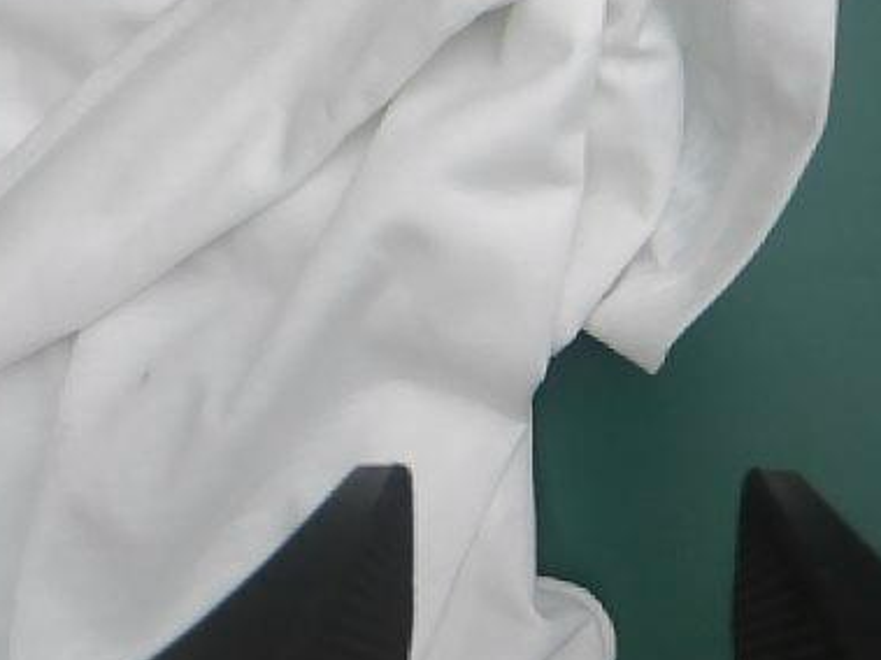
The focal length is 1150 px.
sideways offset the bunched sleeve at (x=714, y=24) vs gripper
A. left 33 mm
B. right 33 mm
B
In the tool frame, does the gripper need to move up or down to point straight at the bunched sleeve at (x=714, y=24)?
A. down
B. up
B
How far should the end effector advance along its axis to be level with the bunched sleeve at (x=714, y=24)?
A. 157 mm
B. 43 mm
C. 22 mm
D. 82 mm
A
